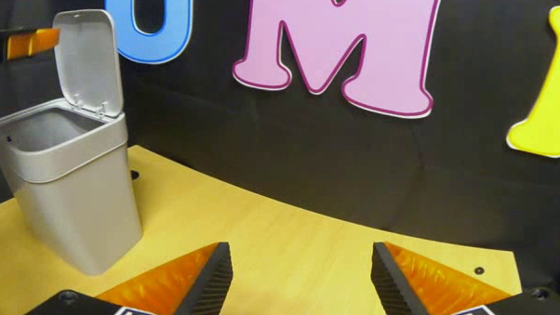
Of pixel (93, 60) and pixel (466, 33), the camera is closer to pixel (466, 33).
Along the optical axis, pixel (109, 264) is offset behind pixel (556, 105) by sixteen centimetres.
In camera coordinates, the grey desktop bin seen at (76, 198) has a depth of thirty-seven centimetres.
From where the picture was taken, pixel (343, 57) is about forty-two centimetres away.
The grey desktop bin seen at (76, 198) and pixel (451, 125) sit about fifty-nine centimetres from each other.
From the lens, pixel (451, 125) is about forty-two centimetres away.
